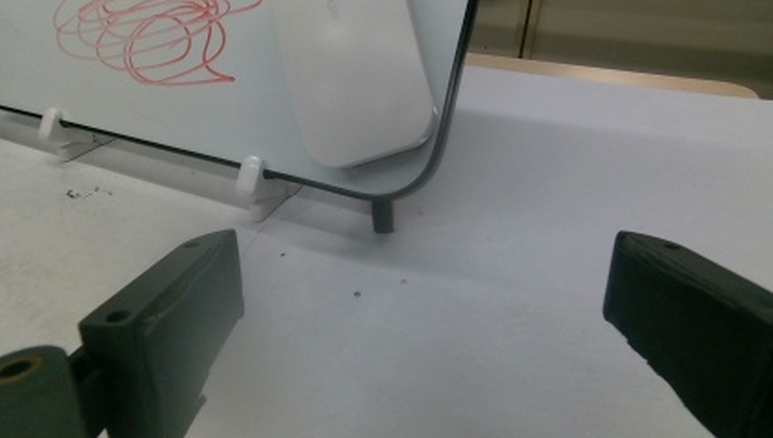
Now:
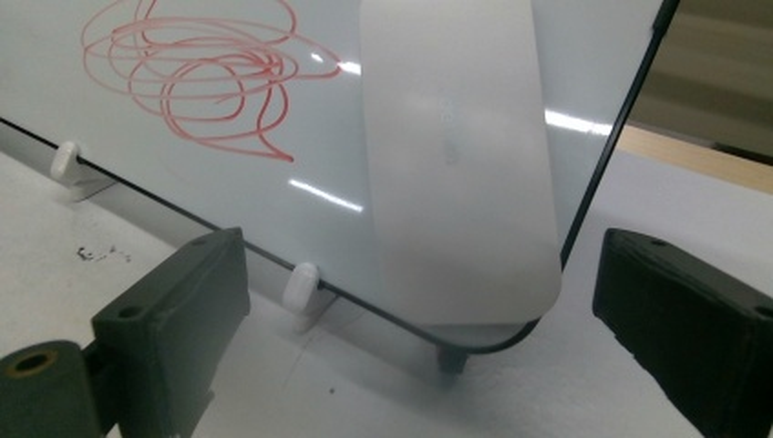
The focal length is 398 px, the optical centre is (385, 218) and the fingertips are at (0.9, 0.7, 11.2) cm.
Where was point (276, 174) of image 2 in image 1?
[222, 94]
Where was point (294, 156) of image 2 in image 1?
[235, 76]
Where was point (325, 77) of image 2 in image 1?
[251, 7]
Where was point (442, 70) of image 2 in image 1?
out of view
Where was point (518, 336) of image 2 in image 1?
[423, 174]
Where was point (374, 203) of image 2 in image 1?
[292, 94]
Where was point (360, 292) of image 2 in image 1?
[296, 172]
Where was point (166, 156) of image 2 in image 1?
[133, 101]
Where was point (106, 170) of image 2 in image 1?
[85, 125]
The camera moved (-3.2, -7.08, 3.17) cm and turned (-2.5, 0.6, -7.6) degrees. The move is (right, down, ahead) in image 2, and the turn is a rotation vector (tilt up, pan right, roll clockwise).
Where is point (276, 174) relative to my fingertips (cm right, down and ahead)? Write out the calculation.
Same point in image 1: (222, 94)
Lens distortion: small
Without the rotation = (222, 94) rotated by (2.5, -0.6, 7.6) degrees = (234, 53)
Parallax in y = 53 - 174 = -121 px
Pixels from centre = 53 - 218 = -165 px
Depth = (focal length * move down - pixels from centre * move ahead) / parallax = (398 * (-7.08) - (-165) * 3.17) / (-121) = (-2817.84 - (-523.05)) / (-121) = -2294.79 / (-121) = 19.0 cm
Right of the camera = (x - centre x) * depth / focal length = (276 - 385) * 19.0 / 398 = -5.2 cm
Down from the camera = (y - centre y) * depth / focal length = (174 - 218) * 19.0 / 398 = -2.1 cm
From the fingertips = (right, down, depth) - fingertips = (-5.2, -2.1, 19.0) - (0.9, 0.7, 11.2) = (-6.1, -2.8, 7.8) cm
Between the fingers? no
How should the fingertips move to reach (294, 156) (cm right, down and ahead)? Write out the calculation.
Same point in image 1: (235, 76)
Lens distortion: small
Without the rotation = (235, 76) rotated by (2.5, -0.6, 7.6) degrees = (249, 36)
Parallax in y = 36 - 156 = -120 px
Pixels from centre = 36 - 218 = -182 px
Depth = (focal length * move down - pixels from centre * move ahead) / parallax = (398 * (-7.08) - (-182) * 3.17) / (-120) = (-2817.84 - (-576.94)) / (-120) = -2240.9 / (-120) = 18.7 cm
Right of the camera = (x - centre x) * depth / focal length = (294 - 385) * 18.7 / 398 = -4.3 cm
Down from the camera = (y - centre y) * depth / focal length = (156 - 218) * 18.7 / 398 = -2.9 cm
From the fingertips = (right, down, depth) - fingertips = (-4.3, -2.9, 18.7) - (0.9, 0.7, 11.2) = (-5.2, -3.6, 7.5) cm
Between the fingers? no
